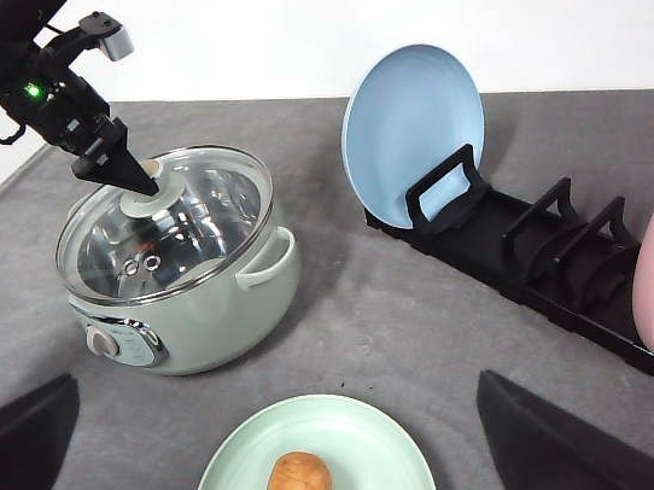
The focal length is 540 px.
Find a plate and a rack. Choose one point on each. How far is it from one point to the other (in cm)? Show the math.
Plate: pixel (414, 110), depth ≈ 62.9 cm
Rack: pixel (489, 249), depth ≈ 59.9 cm
Gap in the image plane ≈ 17.6 cm
Depth gap = 62.9 − 59.9 = 3.0 cm
Distance = √(gap in the image plane² + depth gap²) = √(17.6² + 3.0²) = 17.9 cm
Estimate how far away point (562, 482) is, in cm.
8.4
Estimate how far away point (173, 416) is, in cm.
56.0
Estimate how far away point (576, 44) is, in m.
0.739
